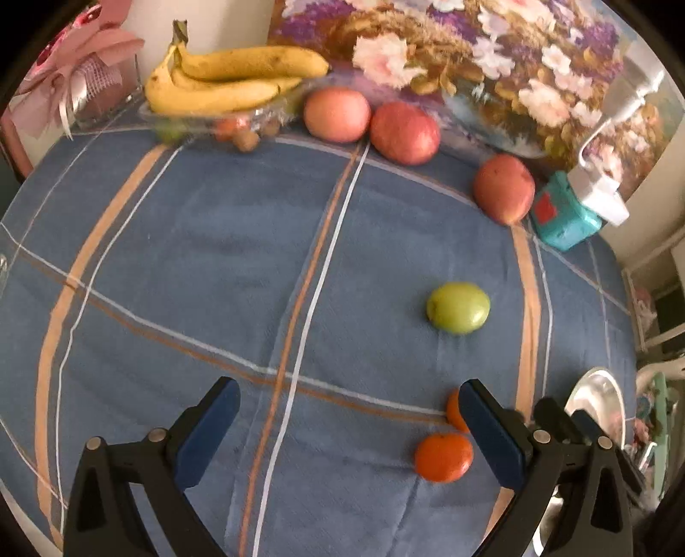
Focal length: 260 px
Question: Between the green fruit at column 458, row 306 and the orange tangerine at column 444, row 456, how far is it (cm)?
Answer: 10.2 centimetres

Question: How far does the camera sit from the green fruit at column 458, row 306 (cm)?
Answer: 17.3 centimetres

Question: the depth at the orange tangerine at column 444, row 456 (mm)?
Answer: 137 millimetres

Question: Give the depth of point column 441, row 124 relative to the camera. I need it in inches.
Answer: 10.3 inches

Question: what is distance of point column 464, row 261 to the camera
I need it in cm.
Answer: 22.5 centimetres

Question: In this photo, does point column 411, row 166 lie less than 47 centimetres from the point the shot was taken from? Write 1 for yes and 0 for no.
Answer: 1

